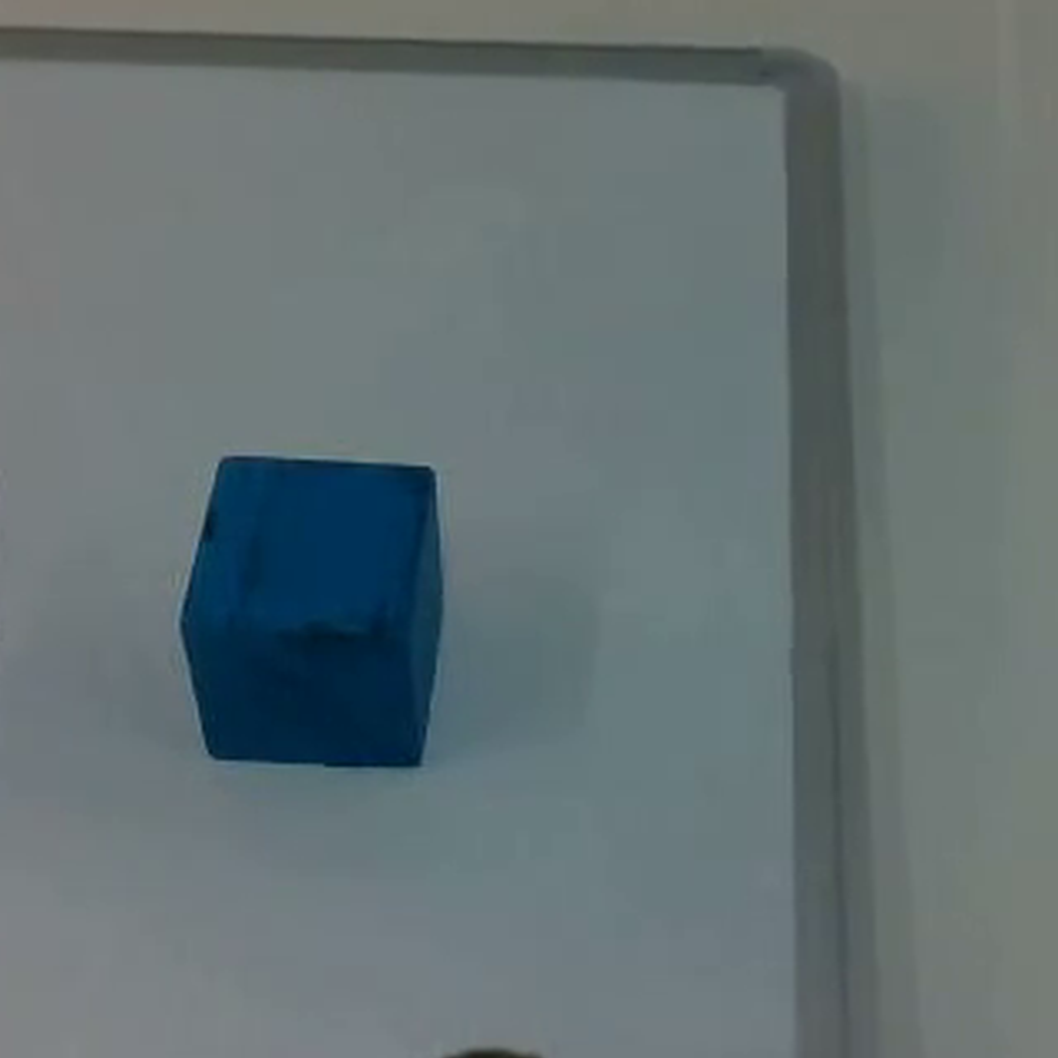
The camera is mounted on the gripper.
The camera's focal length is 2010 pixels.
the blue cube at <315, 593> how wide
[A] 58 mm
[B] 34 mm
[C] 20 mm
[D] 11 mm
[A] 58 mm

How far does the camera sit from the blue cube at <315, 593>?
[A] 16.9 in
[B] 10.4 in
[A] 16.9 in

